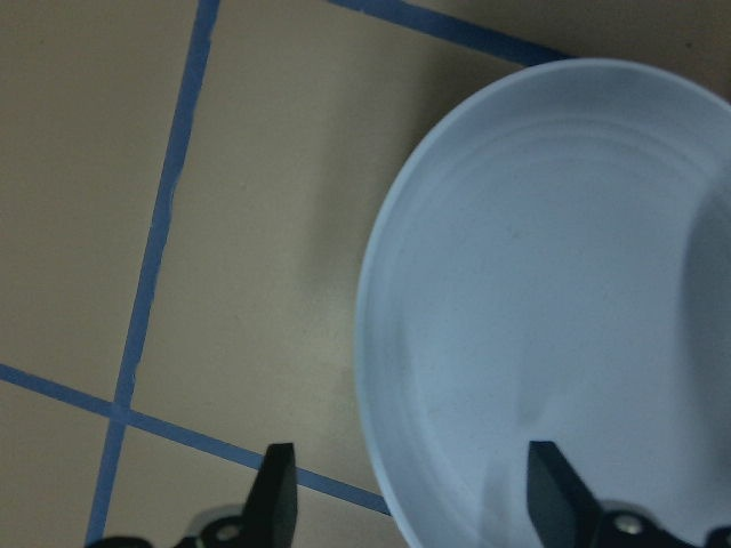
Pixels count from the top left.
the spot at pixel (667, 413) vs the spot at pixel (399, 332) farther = the spot at pixel (667, 413)
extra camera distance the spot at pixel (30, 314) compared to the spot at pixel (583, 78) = 10.6 centimetres
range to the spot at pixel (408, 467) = 17.6 centimetres
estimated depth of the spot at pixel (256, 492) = 12.5 centimetres
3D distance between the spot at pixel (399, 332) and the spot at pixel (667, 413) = 12.1 centimetres
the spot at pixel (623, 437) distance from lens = 21.4 centimetres
